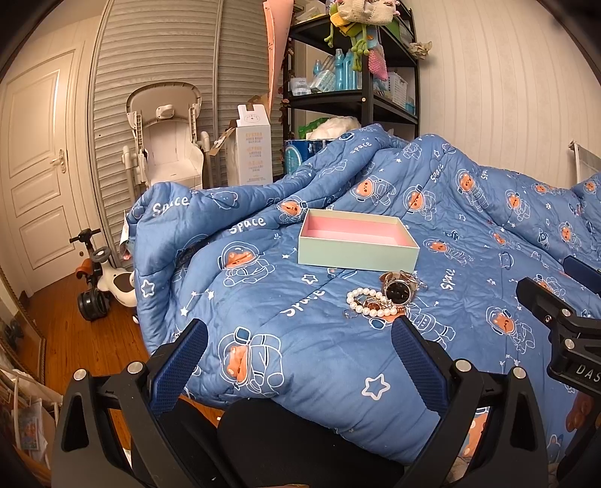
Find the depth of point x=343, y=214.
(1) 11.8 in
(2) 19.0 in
(2) 19.0 in
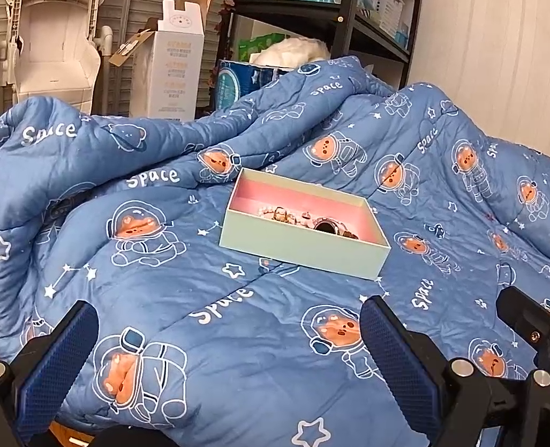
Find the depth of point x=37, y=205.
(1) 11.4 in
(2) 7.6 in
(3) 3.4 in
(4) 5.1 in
(1) 11.4 in
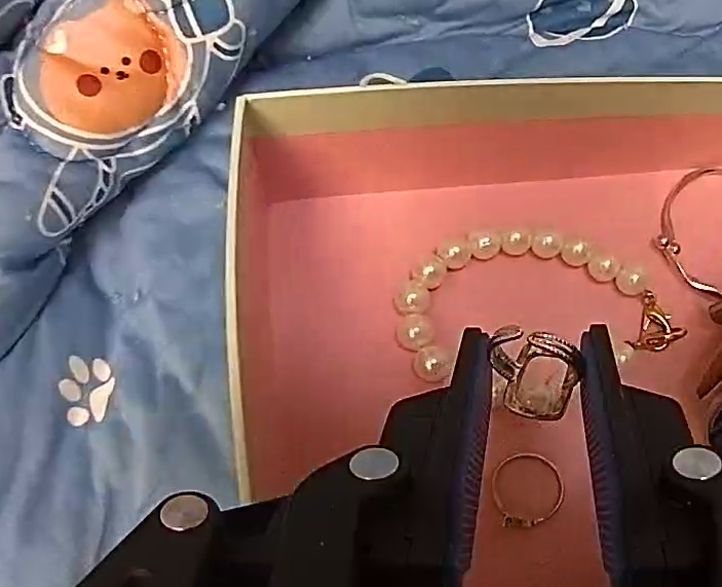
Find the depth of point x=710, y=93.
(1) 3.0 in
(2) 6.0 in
(2) 6.0 in
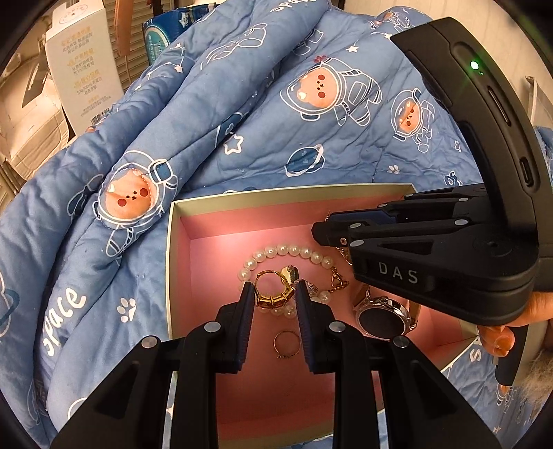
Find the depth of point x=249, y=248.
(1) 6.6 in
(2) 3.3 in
(1) 6.6 in
